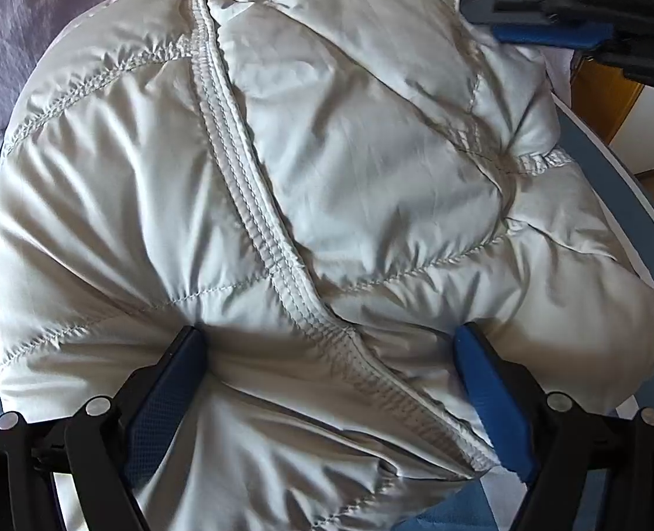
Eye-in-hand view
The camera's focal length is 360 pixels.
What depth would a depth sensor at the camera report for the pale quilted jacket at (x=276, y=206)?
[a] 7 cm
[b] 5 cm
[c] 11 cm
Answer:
[c] 11 cm
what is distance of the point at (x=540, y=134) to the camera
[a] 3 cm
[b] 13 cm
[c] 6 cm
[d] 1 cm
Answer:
[b] 13 cm
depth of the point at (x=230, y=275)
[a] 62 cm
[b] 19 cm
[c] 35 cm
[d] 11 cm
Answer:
[d] 11 cm
